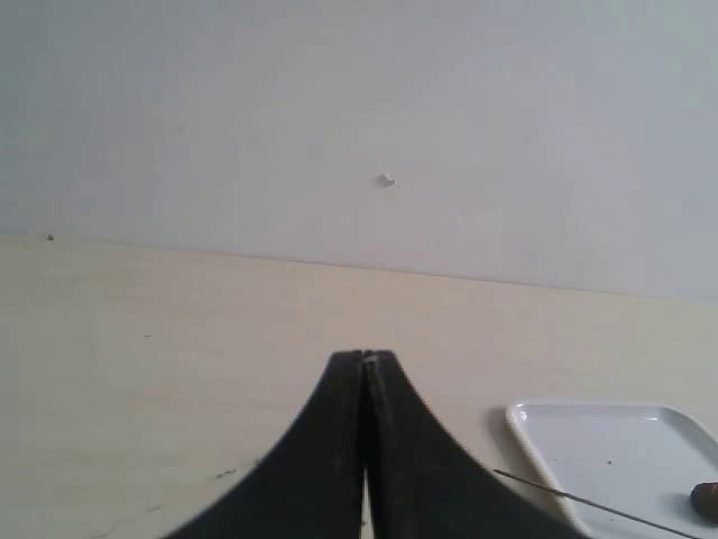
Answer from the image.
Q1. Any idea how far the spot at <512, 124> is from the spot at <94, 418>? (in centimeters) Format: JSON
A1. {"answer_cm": 54.4}

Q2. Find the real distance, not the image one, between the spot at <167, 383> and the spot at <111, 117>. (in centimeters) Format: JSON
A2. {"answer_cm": 32.6}

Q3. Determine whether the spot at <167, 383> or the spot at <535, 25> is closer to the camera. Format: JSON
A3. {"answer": "spot at <167, 383>"}

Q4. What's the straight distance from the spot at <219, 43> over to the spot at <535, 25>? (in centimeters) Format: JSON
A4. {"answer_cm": 35.5}

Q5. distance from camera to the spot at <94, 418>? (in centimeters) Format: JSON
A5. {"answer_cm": 40.9}

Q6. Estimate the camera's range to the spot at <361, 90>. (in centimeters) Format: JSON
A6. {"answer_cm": 64.1}

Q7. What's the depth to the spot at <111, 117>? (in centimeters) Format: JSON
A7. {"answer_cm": 62.2}

